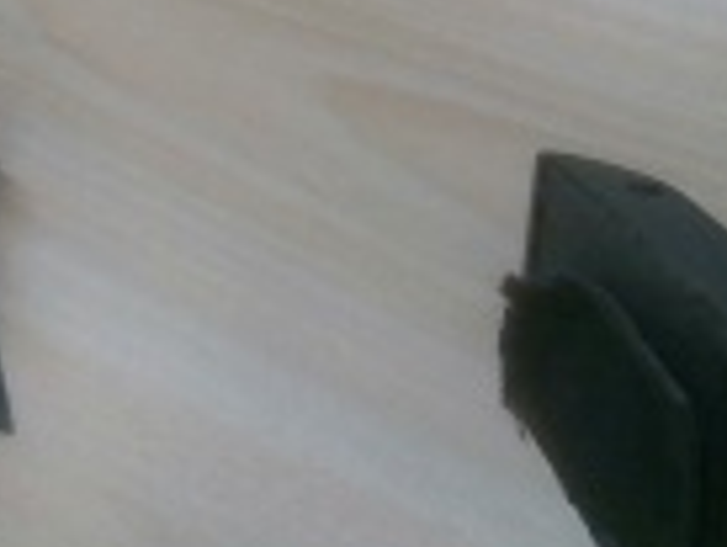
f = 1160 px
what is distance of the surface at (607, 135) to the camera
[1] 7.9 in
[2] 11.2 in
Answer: 1
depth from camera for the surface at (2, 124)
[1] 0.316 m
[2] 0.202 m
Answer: 2
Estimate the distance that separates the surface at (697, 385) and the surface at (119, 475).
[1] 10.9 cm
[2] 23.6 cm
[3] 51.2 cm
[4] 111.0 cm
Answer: 1
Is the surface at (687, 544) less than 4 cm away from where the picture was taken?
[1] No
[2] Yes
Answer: 1
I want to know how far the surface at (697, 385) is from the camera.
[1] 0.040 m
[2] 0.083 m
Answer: 2
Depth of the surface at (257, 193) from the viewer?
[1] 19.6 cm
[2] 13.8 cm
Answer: 1
